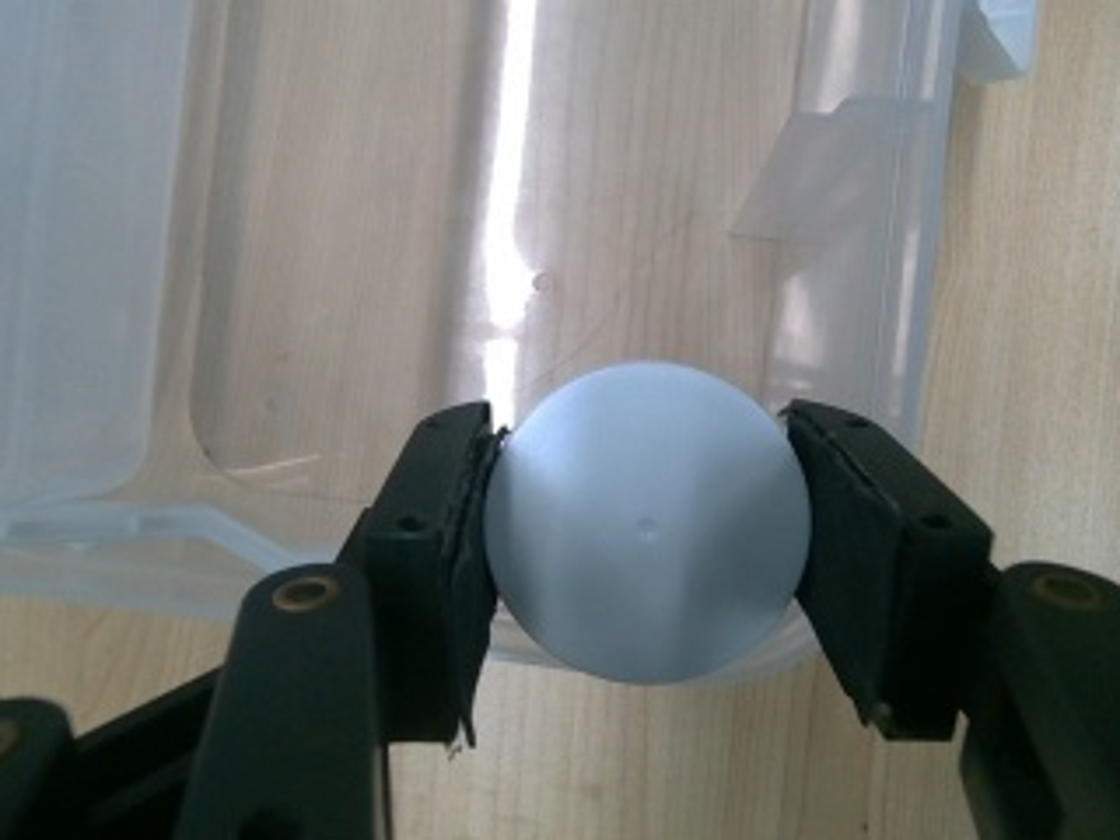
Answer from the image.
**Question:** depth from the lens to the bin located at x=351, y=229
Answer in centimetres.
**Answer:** 23.4 centimetres.

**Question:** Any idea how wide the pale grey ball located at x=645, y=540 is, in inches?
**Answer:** About 1.5 inches, judging by the image.

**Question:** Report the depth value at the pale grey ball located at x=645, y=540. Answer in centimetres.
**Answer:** It's roughly 8.5 centimetres from the lens.

